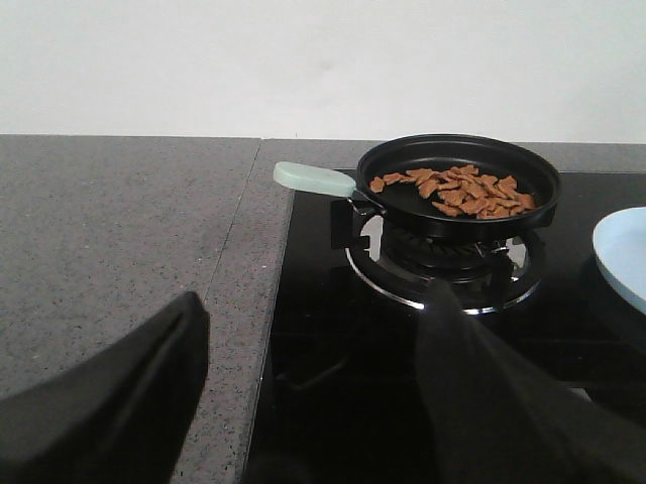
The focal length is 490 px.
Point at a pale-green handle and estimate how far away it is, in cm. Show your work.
Location: (293, 175)
Opposite edges: (273, 172), (355, 187)
Apparent size = sqrt((355 - 273)^2 + (187 - 172)^2) = 83 px
Physical size ≈ 6.3 cm
Depth = focal length * physical size / apparent size = 490 * 6.3 / 83 = 37.2 cm
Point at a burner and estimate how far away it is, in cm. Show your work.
Location: (492, 276)
Opposite edges: (347, 256), (539, 277)
Apparent size = sqrt((539 - 347)^2 + (277 - 256)^2) = 193 px
Physical size ≈ 16.2 cm
Depth = focal length * physical size / apparent size = 490 * 16.2 / 193 = 41.1 cm
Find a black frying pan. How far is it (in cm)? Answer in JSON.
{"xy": [438, 151], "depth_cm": 48.3}
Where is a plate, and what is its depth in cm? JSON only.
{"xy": [620, 232], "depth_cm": 46.6}
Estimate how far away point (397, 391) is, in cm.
33.3
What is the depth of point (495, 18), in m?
0.608
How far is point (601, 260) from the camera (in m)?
0.414
